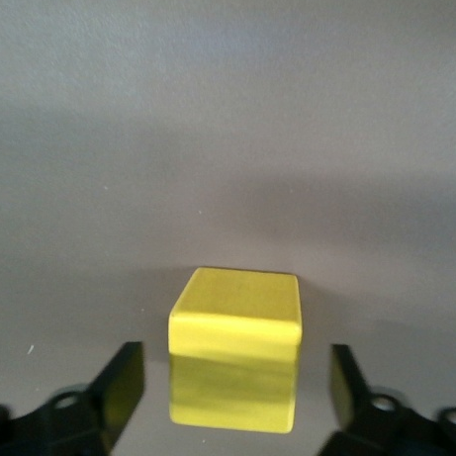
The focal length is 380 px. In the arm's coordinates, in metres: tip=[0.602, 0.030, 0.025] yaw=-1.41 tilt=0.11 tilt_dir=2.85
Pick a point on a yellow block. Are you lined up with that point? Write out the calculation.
Yellow block: at (236, 347)
Going straight down, the gripper lands at: (240, 359)
Error right in the picture ≈ 0.001 m
Error up in the picture ≈ 0.015 m
Picture right, in the arm's axes = (cos(yaw), sin(yaw)) = (cos(-1.41), sin(-1.41)) = (0.160, -0.987)
Picture up, in the arm's axes = (-sin(yaw), cos(yaw)) = (0.987, 0.160)
Move = error right × picture right + error up × picture up = 0.001 × (0.160, -0.987) + 0.015 × (0.987, 0.160) = (0.015, 0.001) m
New position = tip + move = (0.602, 0.030) + (0.015, 0.001) = (0.617, 0.031) m
Length of the move = √(0.015² + 0.001²) = 0.015 m
Lined up (within 0.02 m)? 0.015 < 0.02, so yes
